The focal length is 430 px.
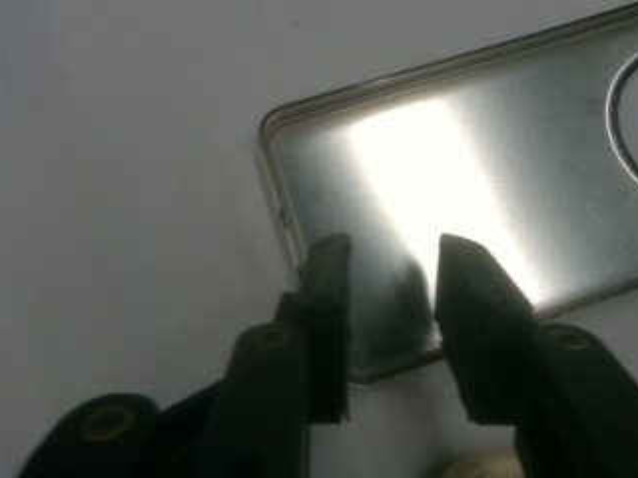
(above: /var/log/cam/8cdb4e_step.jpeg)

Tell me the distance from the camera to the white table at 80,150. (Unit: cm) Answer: ~13.2 cm
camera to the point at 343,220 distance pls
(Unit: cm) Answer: ~12.5 cm
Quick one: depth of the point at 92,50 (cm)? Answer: ~13.8 cm
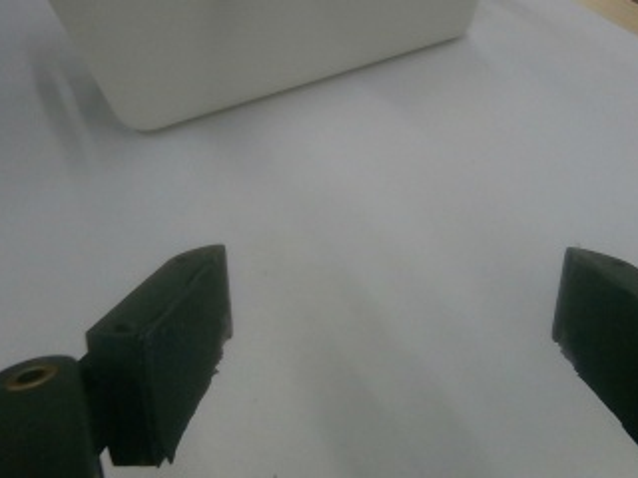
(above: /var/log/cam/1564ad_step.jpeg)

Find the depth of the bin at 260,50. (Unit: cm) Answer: ~25.6 cm
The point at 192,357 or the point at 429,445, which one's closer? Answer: the point at 192,357
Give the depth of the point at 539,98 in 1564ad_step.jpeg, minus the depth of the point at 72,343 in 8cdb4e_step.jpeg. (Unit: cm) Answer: 15.8 cm
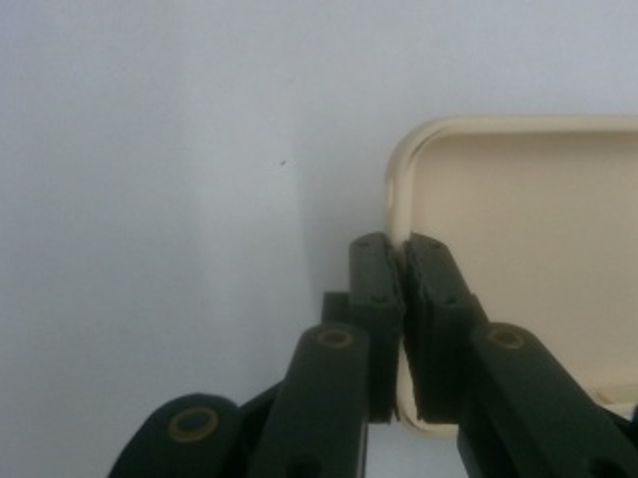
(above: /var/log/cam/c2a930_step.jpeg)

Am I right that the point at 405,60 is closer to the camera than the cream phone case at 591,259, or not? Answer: no
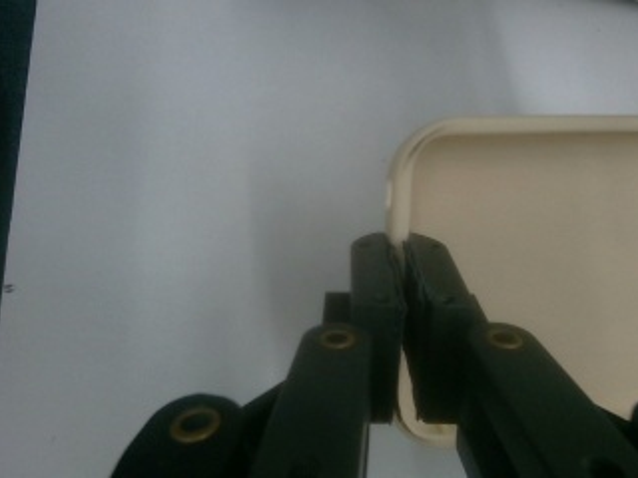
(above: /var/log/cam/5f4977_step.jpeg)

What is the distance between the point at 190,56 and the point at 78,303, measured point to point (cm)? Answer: ~11.1 cm
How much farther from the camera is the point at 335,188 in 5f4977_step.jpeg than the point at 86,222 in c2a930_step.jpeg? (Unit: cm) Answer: 4.6 cm
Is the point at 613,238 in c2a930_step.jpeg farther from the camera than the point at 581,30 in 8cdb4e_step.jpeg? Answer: no
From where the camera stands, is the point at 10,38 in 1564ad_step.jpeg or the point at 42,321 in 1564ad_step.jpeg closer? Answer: the point at 42,321 in 1564ad_step.jpeg
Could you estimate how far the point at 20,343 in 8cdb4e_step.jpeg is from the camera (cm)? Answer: ~12.4 cm
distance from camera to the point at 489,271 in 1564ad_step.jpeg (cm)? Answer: ~20.6 cm
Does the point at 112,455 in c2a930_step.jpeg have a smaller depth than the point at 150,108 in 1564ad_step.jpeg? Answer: yes
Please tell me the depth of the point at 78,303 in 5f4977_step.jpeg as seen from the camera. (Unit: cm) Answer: ~15.7 cm
